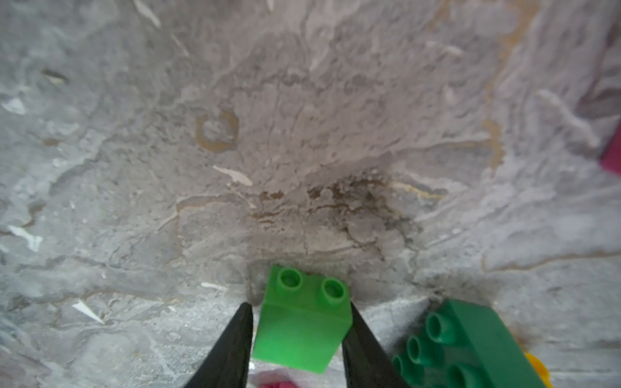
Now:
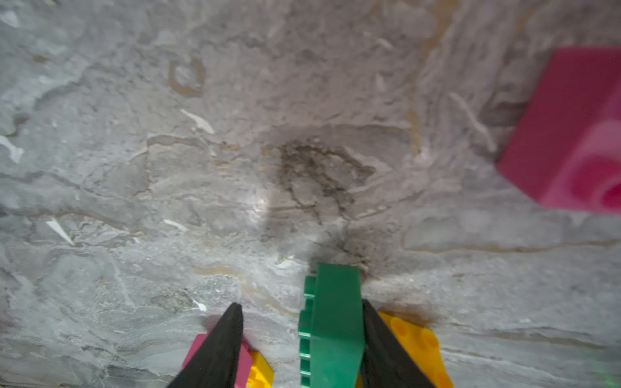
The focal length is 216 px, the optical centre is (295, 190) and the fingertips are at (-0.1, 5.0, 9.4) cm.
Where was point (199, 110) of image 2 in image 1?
[234, 163]
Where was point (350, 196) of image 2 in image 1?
[417, 225]
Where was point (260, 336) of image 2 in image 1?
[316, 385]
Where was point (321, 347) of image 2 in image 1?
out of view
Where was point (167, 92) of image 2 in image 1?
[195, 151]
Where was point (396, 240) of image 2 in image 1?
[475, 263]
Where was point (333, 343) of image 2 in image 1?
out of view
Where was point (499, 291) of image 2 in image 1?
[606, 299]
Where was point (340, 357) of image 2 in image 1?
out of view
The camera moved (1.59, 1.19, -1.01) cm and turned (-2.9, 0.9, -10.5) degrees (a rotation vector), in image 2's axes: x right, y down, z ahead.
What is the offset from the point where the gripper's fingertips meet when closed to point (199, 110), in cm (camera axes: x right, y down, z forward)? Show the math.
In image 1: (234, 163)
Lens distortion: small
Without the rotation = (234, 163) rotated by (2.9, -0.9, 10.5) degrees = (237, 141)
Shift in x = 237 − 199 = 38 px
Pixels from centre = 237 − 295 = -58 px
Depth = (focal length × move right − pixels from centre × move ahead) / shift = (216 × 1.59 − (-58) × (-1.01)) / 38 = (343.44 − 58.58) / 38 = 284.86 / 38 = 7.5 cm
Right of the camera ≈ -3.3 cm
Down from the camera ≈ -2.6 cm
From the fingertips = (right, down, depth) − fingertips = (-3.3, -2.6, 7.5) − (-0.1, 5.0, 9.4) = (-3.2, -7.6, -1.9) cm
Is that point where the fingertips would close? no
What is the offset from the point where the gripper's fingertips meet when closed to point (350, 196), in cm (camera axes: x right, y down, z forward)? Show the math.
In image 1: (417, 225)
Lens distortion: small
Without the rotation = (417, 225) rotated by (2.9, -0.9, 10.5) degrees = (404, 235)
Shift in x = 404 − 350 = 54 px
Pixels from centre = 404 − 295 = 109 px
Depth = (focal length × move right − pixels from centre × move ahead) / shift = (216 × 1.59 − 109 × (-1.01)) / 54 = (343.44 − (-110.09)) / 54 = 453.53 / 54 = 8.4 cm
Right of the camera = (x − centre x) × depth / focal length = (350 − 295) × 8.4 / 216 = 2.1 cm
Down from the camera = (y − centre y) × depth / focal length = (196 − 190) × 8.4 / 216 = 0.2 cm
From the fingertips = (right, down, depth) − fingertips = (2.1, 0.2, 8.4) − (-0.1, 5.0, 9.4) = (2.2, -4.8, -1.0) cm
Is that point where the fingertips would close? no
